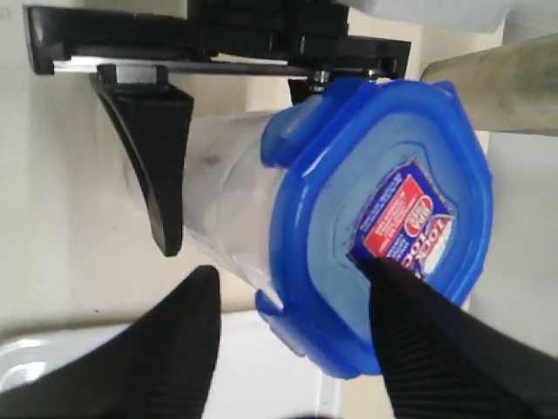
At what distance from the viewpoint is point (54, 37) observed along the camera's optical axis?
0.115 meters

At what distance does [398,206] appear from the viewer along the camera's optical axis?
11.6cm

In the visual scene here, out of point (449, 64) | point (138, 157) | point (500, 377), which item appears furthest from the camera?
point (449, 64)

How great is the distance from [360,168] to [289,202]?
0.83 inches

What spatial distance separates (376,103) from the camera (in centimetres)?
10.2

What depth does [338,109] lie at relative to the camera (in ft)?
0.334

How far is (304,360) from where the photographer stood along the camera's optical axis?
14.02 inches

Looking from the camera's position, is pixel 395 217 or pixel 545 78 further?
pixel 545 78

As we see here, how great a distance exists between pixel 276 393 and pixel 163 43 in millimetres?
295

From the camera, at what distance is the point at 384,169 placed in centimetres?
11.2

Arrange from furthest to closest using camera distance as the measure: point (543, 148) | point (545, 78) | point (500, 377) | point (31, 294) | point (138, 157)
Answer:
point (543, 148)
point (545, 78)
point (31, 294)
point (138, 157)
point (500, 377)

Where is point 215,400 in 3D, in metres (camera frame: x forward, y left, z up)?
(0.306, 0.044, -0.147)

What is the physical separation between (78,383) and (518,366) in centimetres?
6.3

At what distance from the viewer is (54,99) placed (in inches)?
8.75

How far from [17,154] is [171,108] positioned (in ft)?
0.435

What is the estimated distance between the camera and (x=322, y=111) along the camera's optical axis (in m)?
0.104

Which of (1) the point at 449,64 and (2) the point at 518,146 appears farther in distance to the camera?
(2) the point at 518,146

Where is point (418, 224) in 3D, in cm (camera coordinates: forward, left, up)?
(12.0, -3.9, -0.9)

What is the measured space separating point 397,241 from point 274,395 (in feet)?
0.879

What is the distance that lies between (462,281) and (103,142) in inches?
7.73

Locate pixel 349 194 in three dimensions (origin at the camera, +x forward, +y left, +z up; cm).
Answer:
(10.7, -1.8, -0.1)

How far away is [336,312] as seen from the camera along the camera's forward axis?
10.9cm

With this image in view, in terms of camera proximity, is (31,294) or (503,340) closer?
(503,340)
